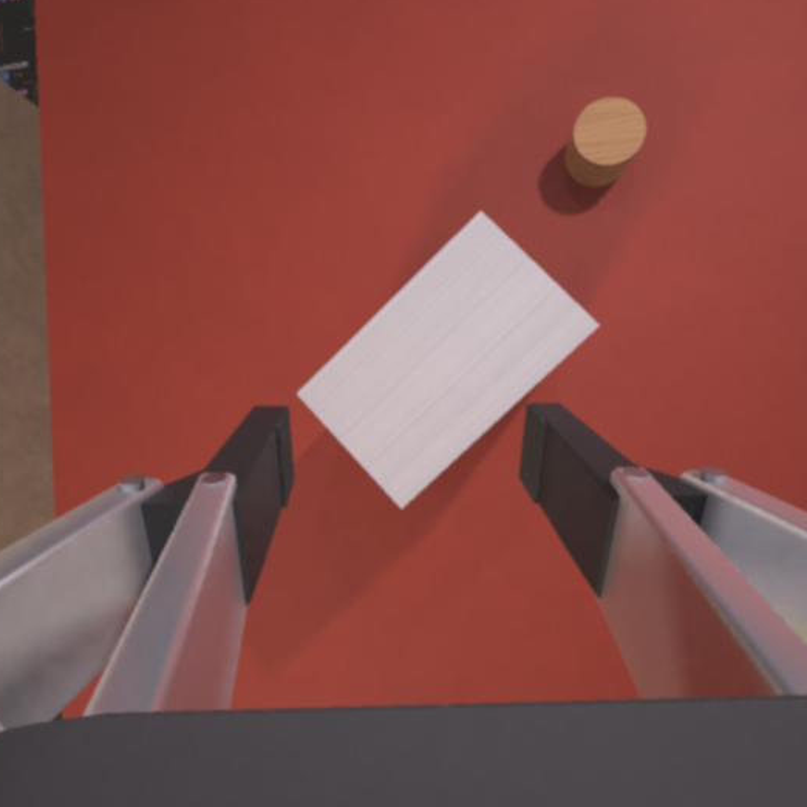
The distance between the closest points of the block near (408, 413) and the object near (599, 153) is 81 millimeters.
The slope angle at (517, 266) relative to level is 0°.
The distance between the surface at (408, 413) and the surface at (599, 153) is 187 millimeters.
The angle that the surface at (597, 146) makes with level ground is 0°.
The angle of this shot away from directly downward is 8°.
